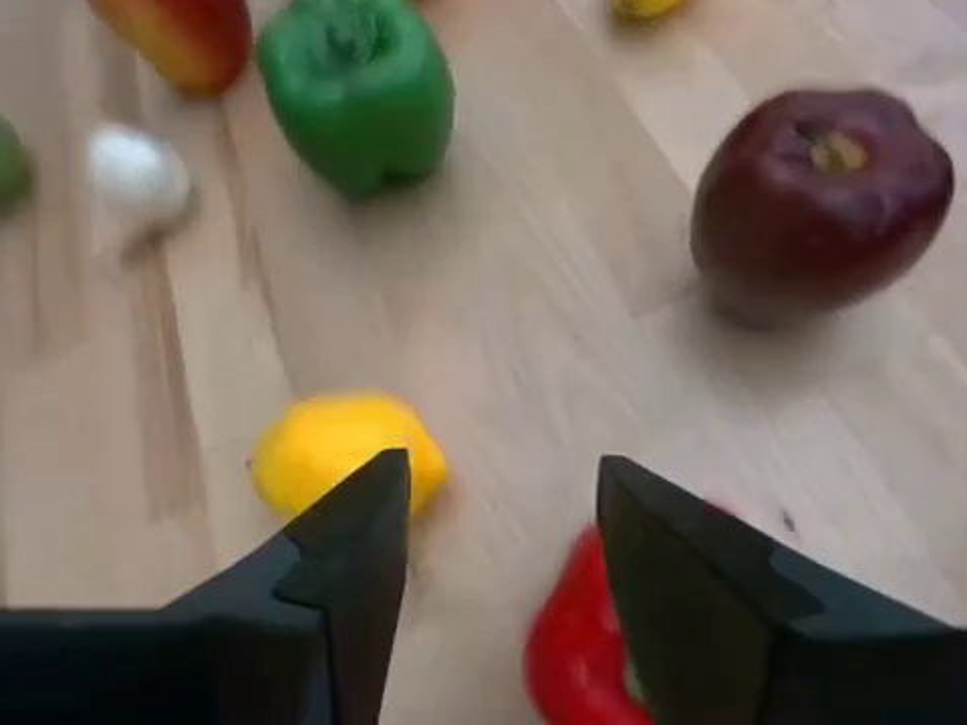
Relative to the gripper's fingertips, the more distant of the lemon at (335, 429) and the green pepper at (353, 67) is the green pepper.
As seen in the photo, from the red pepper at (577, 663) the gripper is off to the left.
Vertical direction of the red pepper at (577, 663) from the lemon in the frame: down
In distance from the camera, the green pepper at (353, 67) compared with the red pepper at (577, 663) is farther.
